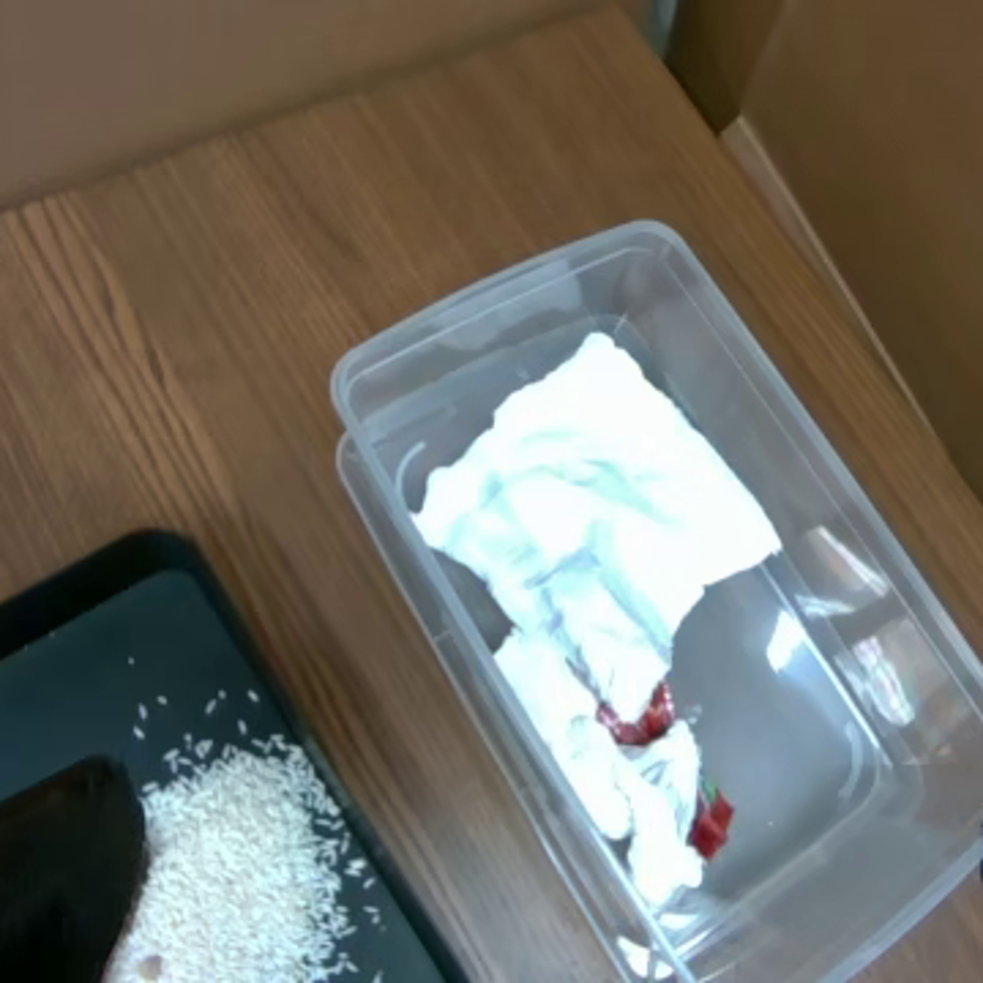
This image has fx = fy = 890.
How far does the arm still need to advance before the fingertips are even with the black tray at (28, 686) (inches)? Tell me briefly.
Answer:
Looks like 9.7 inches.
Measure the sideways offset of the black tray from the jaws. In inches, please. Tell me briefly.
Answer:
About 9.6 inches left.
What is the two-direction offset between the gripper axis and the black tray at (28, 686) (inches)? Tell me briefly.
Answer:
Move 9.6 inches left and 7.1 inches down.
